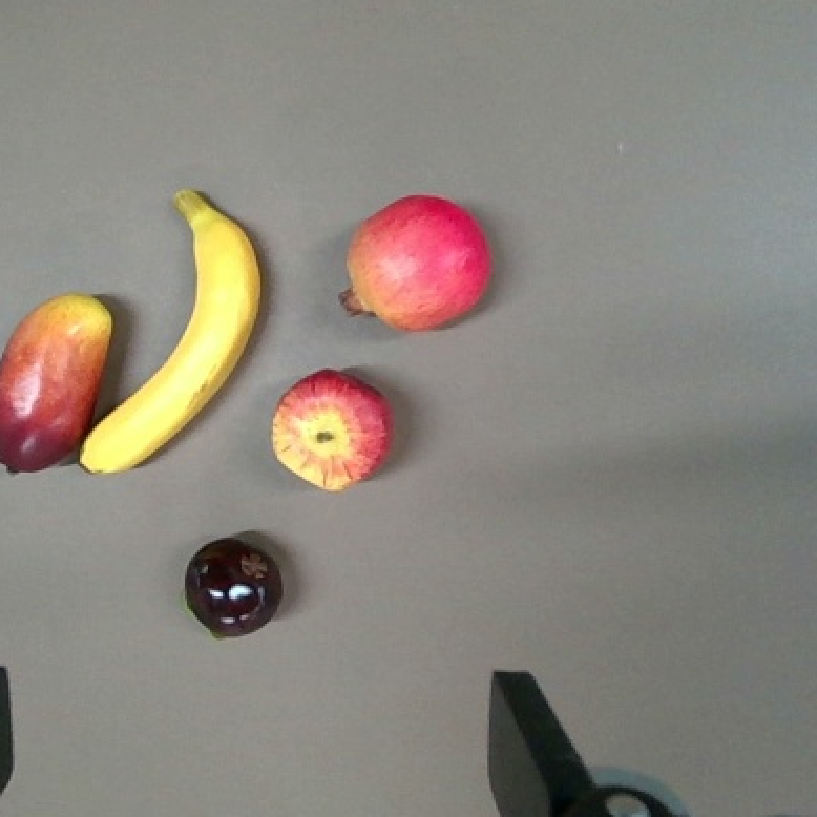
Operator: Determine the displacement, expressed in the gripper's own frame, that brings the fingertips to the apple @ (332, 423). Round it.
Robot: 3 cm right, then 3 cm up, then 29 cm forward
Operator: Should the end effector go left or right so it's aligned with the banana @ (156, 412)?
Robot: left
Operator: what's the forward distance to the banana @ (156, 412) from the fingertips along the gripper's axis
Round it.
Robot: 34 cm
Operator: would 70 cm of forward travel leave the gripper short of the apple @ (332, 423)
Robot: no
